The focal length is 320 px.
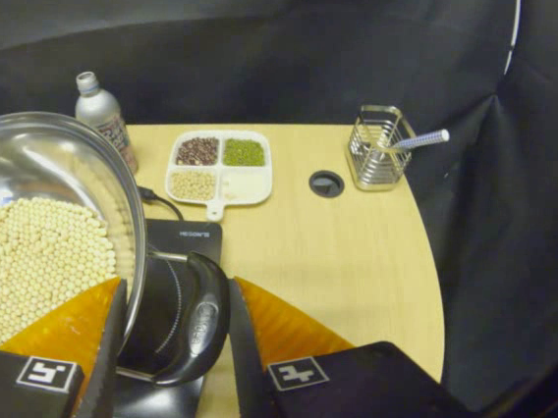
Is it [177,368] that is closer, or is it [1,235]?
[177,368]

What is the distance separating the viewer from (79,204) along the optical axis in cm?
21.4

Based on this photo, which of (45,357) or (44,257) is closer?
(45,357)

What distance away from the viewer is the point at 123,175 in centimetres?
17.2

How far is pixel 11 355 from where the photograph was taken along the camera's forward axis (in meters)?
0.06

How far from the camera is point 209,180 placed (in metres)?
0.46

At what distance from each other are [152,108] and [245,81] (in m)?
0.22

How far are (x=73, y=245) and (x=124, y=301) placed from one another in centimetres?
10.9

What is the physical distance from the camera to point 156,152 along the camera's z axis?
502 millimetres

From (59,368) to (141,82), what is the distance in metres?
0.66

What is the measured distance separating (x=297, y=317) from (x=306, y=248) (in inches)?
11.36

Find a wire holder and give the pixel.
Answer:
(376, 153)

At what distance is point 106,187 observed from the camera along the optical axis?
196mm

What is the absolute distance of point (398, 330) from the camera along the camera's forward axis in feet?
1.14

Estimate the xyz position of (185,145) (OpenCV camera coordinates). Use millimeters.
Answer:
(-155, -120, 503)

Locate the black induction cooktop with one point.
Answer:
(153, 413)

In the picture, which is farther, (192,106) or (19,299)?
(192,106)

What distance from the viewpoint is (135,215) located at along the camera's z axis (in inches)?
6.22

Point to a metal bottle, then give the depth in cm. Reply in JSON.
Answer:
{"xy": [101, 110], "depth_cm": 34.6}

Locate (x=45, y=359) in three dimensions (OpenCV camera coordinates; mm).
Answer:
(-61, 56, 65)
